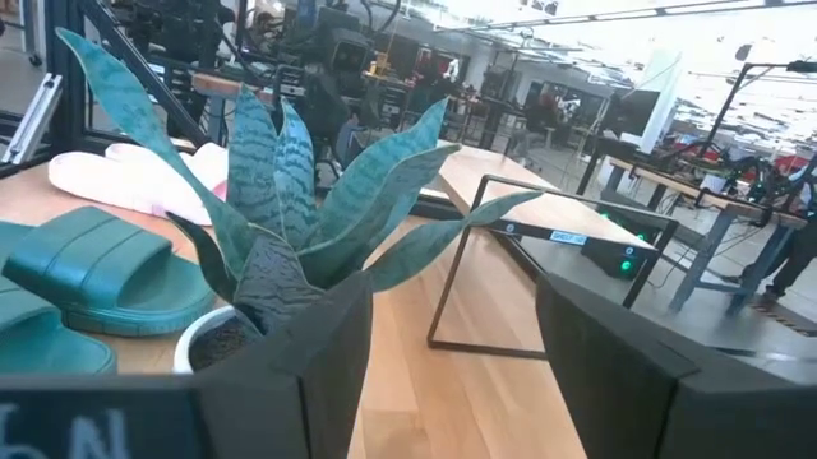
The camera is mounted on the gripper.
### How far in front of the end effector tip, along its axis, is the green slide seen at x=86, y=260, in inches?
7.3 in

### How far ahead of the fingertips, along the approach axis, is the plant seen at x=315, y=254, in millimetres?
71 mm

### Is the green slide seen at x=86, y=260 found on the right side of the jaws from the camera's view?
no

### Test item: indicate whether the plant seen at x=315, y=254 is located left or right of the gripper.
left

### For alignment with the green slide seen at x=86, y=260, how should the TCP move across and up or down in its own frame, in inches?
left by 10.0 in / down by 3.0 in

